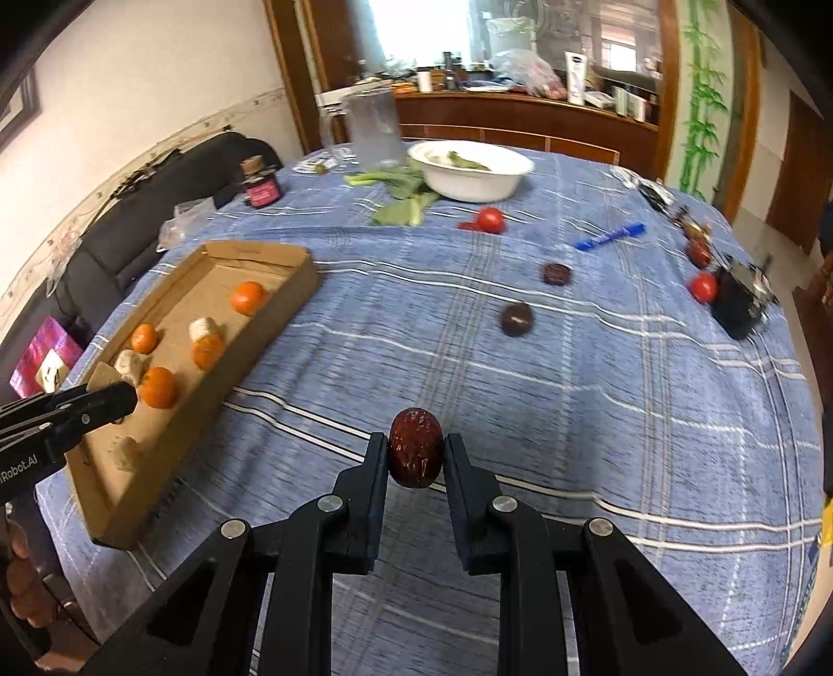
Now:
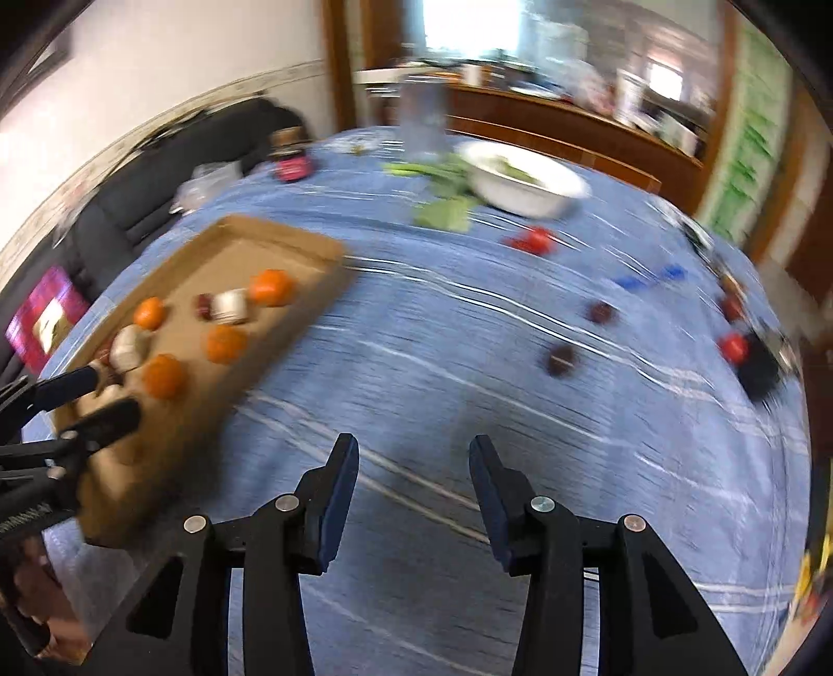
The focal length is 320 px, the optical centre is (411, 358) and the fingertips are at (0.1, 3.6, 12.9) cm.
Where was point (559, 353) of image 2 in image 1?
[515, 314]
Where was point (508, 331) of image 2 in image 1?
[464, 303]
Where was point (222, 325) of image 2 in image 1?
[205, 338]
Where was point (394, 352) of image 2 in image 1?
[359, 336]
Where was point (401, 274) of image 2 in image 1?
[361, 270]
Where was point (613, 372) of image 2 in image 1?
[572, 324]
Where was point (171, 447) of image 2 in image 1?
[167, 447]
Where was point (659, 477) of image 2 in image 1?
[636, 417]
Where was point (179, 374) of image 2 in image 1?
[171, 385]
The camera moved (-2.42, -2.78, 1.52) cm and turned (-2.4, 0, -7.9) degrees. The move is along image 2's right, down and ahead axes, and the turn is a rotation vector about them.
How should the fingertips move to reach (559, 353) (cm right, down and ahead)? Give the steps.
Match in image 1: (515, 314)
Lens distortion: too large to triangulate
Depth by eye ≈ 19.8 cm
Right of the camera ≈ 9.9 cm
Down from the camera ≈ -0.3 cm
From the fingertips = (right, down, depth) - fingertips = (9.9, -0.3, 19.8) - (0.1, 3.6, 12.9) = (9.8, -3.9, 6.9) cm
Would closing now pinch that exact spot? no
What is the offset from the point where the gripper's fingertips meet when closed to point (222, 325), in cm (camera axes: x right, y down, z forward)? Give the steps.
Match in image 1: (205, 338)
Lens distortion: too large to triangulate
Depth by eye ≈ 20.9 cm
Right of the camera ≈ -14.2 cm
Down from the camera ≈ -2.5 cm
From the fingertips = (right, down, depth) - fingertips = (-14.2, -2.5, 20.9) - (0.1, 3.6, 12.9) = (-14.3, -6.1, 8.0) cm
Would closing now pinch that exact spot? no
